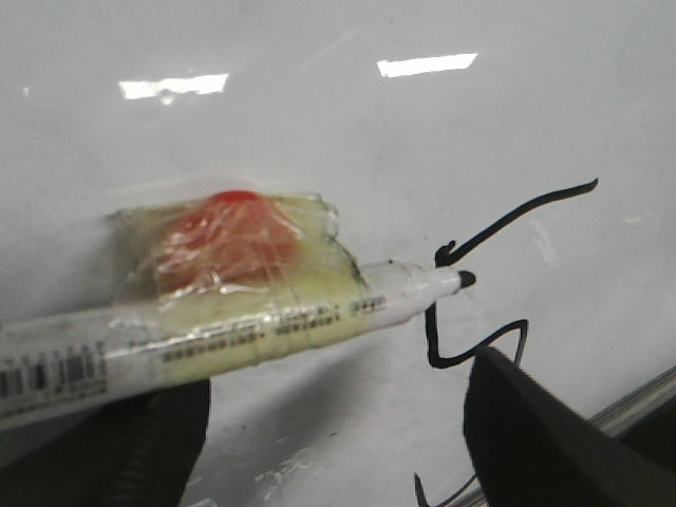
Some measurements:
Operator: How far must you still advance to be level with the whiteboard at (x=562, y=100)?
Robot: Only counting the approach direction, the whiteboard at (x=562, y=100) is forward of the fingertip plane by 62 mm.
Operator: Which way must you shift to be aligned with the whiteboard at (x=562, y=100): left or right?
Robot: With the gripper as reference, the whiteboard at (x=562, y=100) sits to the right.
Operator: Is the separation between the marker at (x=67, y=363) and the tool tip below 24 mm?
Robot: no
